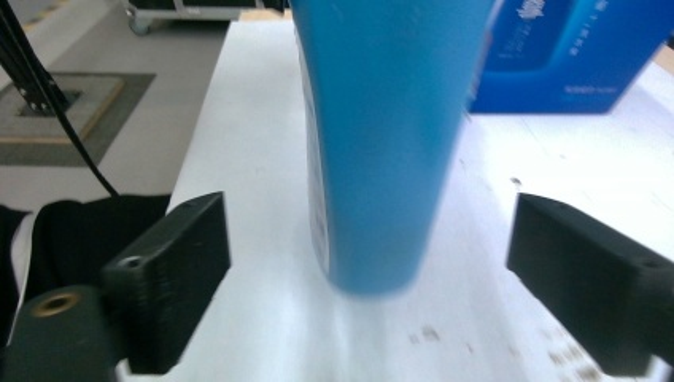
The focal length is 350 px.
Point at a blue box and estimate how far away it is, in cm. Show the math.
Position in the image: (571, 46)
Edges: (487, 56), (650, 56)
Apparent size = 650 - 487 = 163 px
True size ≈ 13.8 cm
Depth = focal length · true size / apparent size = 350 · 13.8 / 163 = 29.6 cm
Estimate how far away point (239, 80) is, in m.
0.35
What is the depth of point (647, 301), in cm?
6.3
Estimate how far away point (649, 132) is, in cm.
31.0
